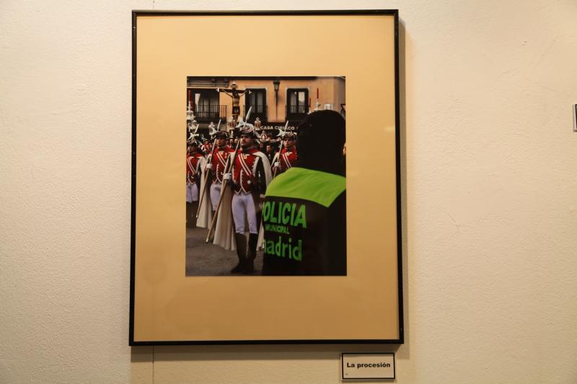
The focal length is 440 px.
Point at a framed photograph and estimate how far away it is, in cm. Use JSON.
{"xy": [265, 177], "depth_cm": 66.6}
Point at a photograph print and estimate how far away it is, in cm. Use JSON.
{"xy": [265, 176], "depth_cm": 66.5}
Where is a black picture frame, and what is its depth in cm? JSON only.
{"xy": [135, 173], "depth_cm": 66.2}
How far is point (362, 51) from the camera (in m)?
0.672
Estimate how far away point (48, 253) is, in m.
0.677
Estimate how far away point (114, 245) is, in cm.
67.7
